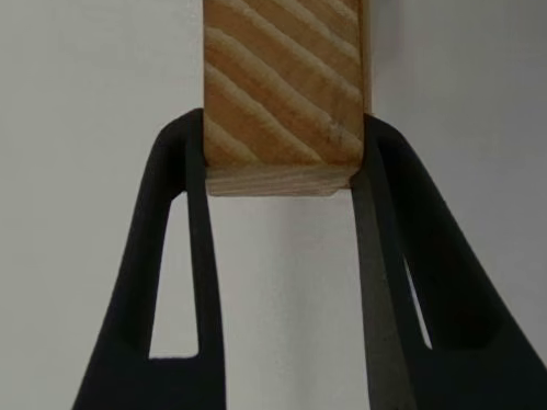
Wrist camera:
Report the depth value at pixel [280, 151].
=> Approximately 4.2 in.
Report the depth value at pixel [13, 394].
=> Approximately 10.2 in.
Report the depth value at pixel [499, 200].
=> Approximately 7.2 in.
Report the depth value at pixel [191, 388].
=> Approximately 3.1 in.
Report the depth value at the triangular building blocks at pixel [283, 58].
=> Approximately 4.2 in.
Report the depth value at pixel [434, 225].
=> Approximately 4.0 in.
